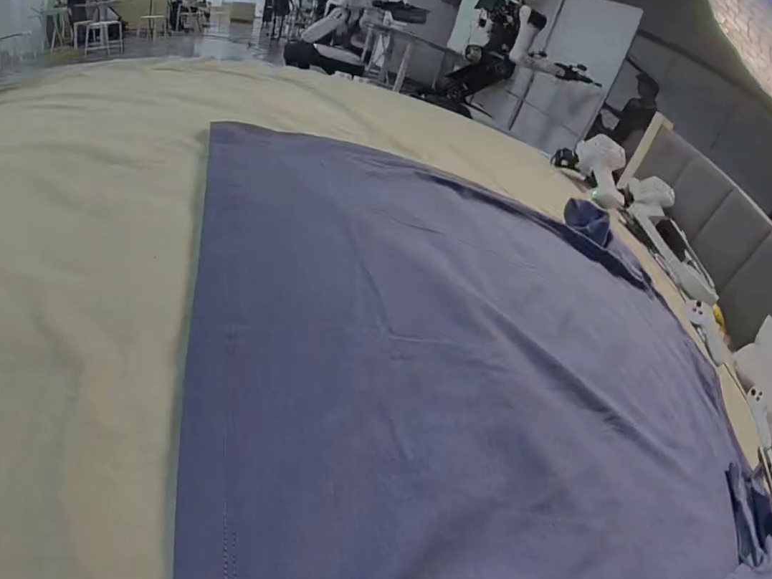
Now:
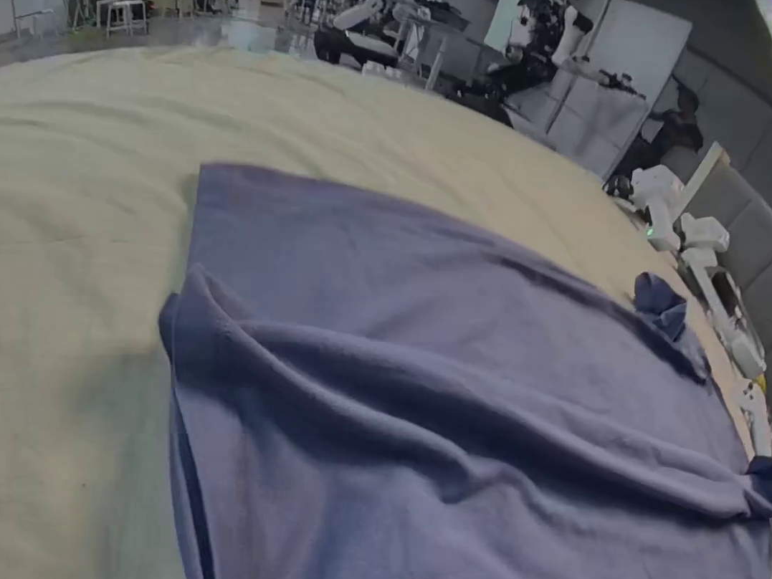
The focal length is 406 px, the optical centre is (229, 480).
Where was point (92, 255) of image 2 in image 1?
[148, 169]
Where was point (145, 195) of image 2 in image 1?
[179, 142]
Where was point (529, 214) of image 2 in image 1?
[474, 167]
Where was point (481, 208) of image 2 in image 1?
[430, 159]
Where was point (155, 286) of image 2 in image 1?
[198, 182]
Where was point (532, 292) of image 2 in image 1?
[471, 204]
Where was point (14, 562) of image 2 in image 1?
[114, 299]
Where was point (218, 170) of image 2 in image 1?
[229, 130]
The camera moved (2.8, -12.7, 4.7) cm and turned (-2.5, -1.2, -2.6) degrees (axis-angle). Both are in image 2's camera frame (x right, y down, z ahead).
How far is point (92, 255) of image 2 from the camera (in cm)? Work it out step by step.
Same point in image 1: (148, 169)
Lens distortion: too large to triangulate
Estimated depth ~ 18.8 cm
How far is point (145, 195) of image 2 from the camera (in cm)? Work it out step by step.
Same point in image 1: (179, 142)
Lens distortion: too large to triangulate
Estimated depth ~ 21.4 cm
